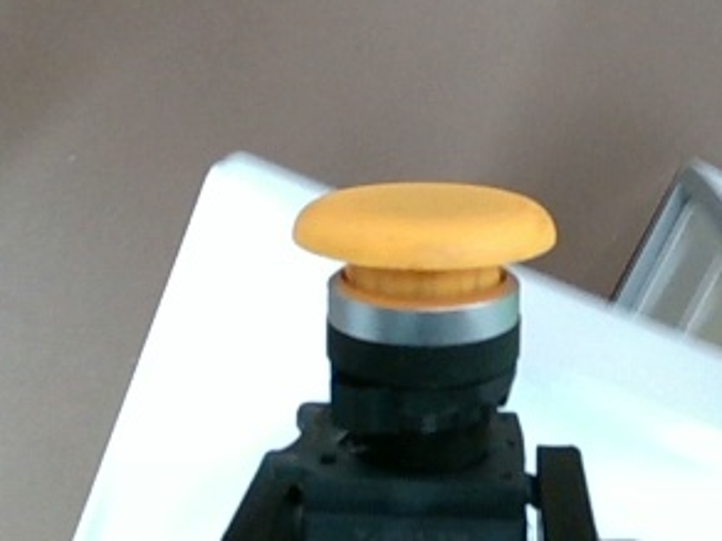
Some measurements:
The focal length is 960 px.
1. how long is the yellow button
(Unit: inches)
My estimate is 1.5 inches.
2. depth of the yellow button
(Unit: inches)
Depth: 5.5 inches.
